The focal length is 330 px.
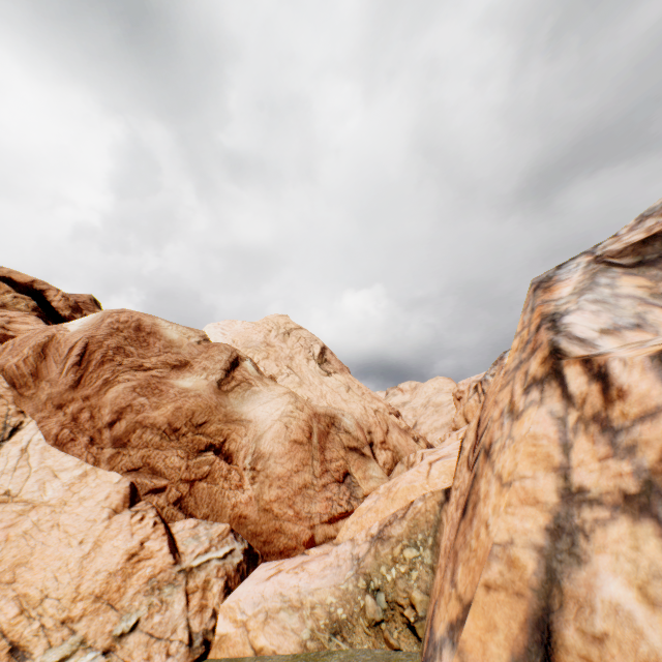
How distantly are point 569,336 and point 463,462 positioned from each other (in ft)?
19.3

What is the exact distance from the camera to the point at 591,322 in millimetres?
3602

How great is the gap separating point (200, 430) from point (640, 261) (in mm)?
15128

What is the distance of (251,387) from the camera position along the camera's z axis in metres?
17.2

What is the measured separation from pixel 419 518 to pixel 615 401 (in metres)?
8.41

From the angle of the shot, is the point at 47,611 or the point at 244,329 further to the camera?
the point at 244,329

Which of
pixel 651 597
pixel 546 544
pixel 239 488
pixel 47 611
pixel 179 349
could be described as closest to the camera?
pixel 651 597

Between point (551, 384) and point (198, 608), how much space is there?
40.3 feet

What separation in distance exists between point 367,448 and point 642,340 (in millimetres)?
16942

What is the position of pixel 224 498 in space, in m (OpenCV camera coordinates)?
(-4.37, 6.88, 13.63)

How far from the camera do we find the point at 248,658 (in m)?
9.16

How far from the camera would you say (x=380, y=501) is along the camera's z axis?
14.6 metres

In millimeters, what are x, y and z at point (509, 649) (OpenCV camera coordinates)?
(1243, 2217, 2307)

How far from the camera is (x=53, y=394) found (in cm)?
1430

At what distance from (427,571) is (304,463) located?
7501 millimetres

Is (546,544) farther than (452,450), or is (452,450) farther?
(452,450)

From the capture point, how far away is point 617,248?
4.48 m

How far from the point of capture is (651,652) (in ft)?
5.45

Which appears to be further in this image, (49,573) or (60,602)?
(49,573)

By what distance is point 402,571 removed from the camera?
8.87 meters

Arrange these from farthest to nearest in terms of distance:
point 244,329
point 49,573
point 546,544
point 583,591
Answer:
point 244,329 → point 49,573 → point 546,544 → point 583,591

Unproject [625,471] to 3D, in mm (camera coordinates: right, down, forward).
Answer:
(1874, 892, 2107)

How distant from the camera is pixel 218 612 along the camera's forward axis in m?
10.4
